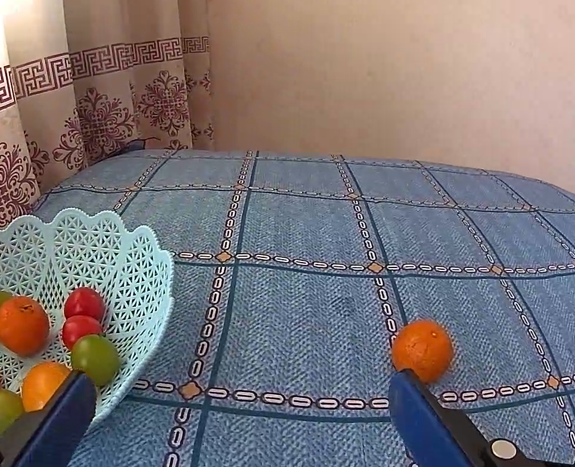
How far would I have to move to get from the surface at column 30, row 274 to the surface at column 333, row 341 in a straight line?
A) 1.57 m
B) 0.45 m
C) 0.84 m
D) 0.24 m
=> D
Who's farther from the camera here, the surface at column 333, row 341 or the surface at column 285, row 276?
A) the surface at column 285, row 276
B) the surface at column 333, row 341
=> A
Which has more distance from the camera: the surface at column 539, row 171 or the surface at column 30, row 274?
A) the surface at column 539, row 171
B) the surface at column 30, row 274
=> A
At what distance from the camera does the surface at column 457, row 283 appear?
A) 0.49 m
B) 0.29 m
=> B
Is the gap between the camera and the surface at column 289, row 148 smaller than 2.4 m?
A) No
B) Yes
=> B
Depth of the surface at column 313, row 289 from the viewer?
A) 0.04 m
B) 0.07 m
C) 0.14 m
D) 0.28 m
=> D
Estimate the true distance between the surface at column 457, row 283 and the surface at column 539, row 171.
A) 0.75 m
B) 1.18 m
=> B
